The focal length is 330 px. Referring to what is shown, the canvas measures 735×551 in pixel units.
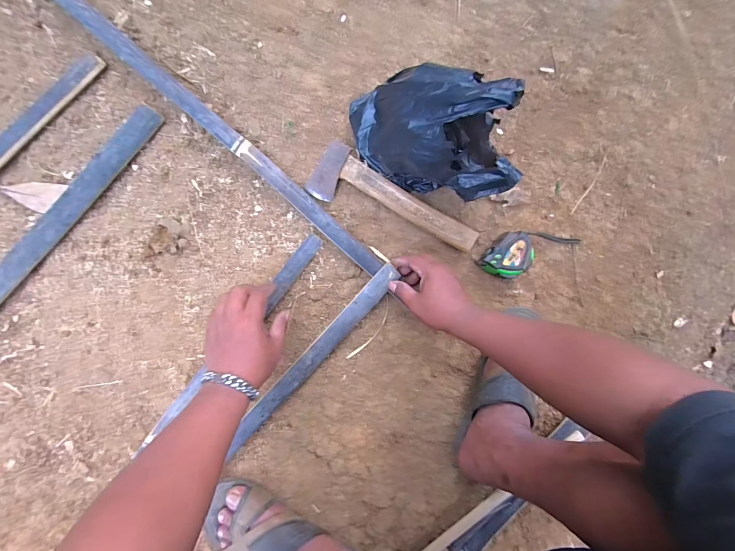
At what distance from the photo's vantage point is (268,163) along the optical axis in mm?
480

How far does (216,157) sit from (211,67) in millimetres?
130

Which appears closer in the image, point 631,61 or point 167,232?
point 167,232

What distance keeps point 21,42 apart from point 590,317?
0.954 metres

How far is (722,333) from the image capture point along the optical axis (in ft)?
2.230

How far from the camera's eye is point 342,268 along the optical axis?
517mm

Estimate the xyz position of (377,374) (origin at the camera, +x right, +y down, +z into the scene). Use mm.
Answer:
(17, 161, 526)

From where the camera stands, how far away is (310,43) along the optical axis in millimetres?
503

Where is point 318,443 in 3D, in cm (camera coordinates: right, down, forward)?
(-7.6, 26.6, 51.3)

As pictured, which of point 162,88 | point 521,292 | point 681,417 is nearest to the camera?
point 681,417

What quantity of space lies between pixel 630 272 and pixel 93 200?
0.880 meters

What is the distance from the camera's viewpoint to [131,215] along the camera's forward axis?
469 millimetres

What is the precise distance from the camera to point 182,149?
1.573 ft

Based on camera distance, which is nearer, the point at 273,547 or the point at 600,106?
the point at 273,547

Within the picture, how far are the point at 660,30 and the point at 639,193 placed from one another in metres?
0.294

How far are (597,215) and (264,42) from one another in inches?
24.55

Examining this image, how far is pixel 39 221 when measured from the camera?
0.443 m

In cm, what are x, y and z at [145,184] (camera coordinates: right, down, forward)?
(-32.1, -13.2, 47.2)

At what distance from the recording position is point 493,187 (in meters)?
0.433

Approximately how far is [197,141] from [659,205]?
0.802 meters

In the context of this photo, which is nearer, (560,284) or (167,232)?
(167,232)

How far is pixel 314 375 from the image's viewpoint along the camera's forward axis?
1.677 feet

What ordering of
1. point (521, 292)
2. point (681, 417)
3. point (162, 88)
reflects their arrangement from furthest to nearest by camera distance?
point (521, 292)
point (162, 88)
point (681, 417)
